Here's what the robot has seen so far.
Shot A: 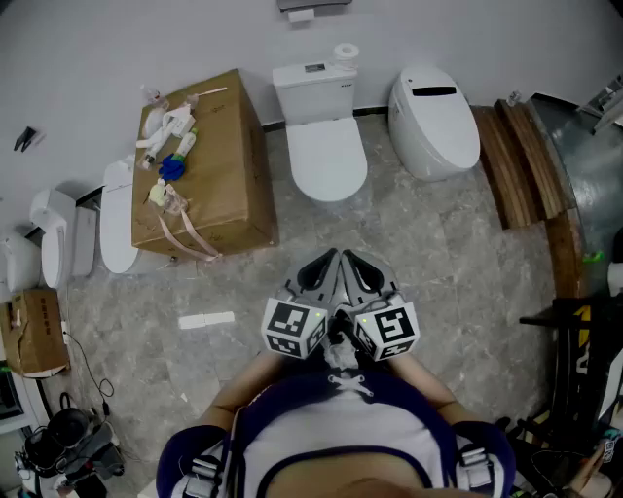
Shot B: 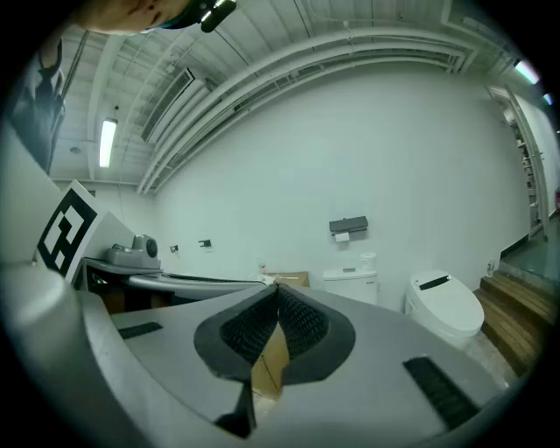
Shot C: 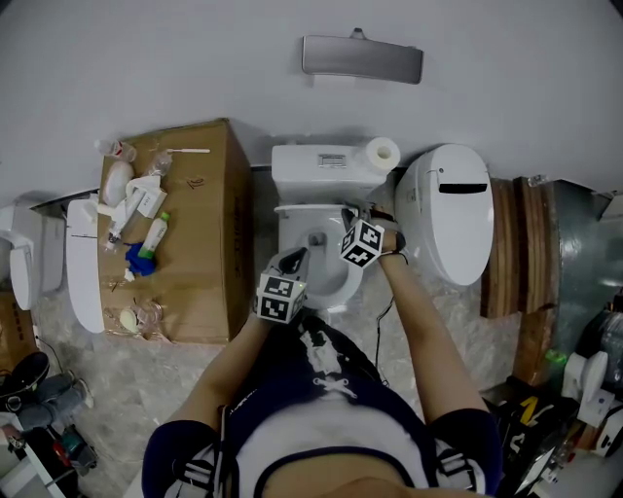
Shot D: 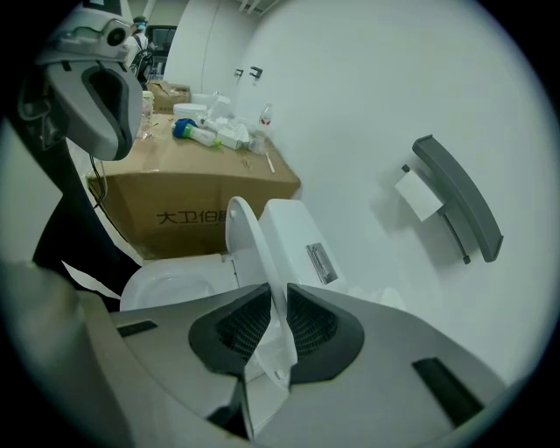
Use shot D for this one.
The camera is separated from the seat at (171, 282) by 0.340 m.
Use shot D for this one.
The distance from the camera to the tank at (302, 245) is 0.269 m.
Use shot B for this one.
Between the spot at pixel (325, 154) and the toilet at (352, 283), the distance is 1.003 m.
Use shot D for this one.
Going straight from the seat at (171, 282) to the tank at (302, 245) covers 0.433 m.
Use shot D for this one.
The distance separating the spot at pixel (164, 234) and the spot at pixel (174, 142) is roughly 0.419 m.
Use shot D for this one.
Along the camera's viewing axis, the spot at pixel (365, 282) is 0.362 m out.
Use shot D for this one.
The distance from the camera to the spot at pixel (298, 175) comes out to 0.605 m.
